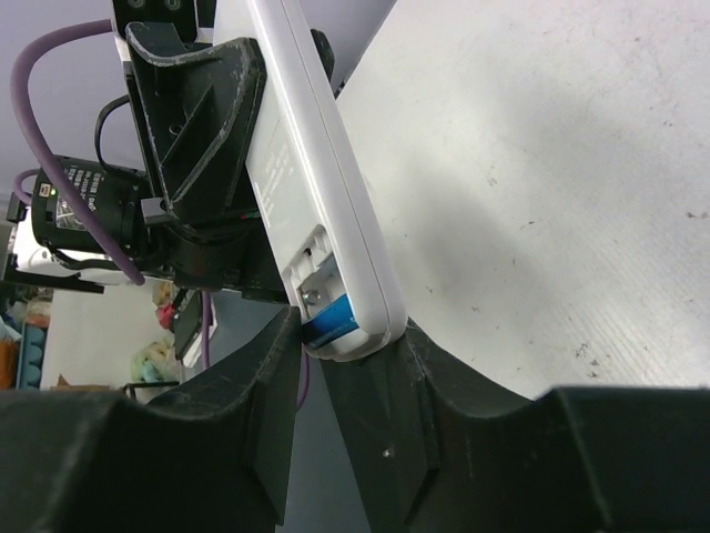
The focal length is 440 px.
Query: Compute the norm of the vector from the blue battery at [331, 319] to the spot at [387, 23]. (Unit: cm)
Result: 49.7 cm.
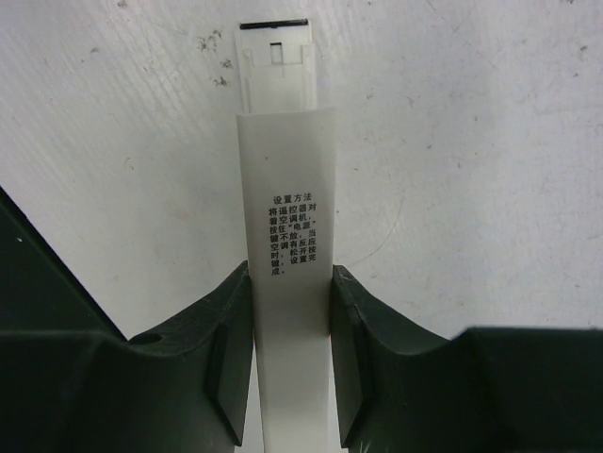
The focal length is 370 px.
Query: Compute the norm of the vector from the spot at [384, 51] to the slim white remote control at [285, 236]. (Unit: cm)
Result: 9.7 cm.
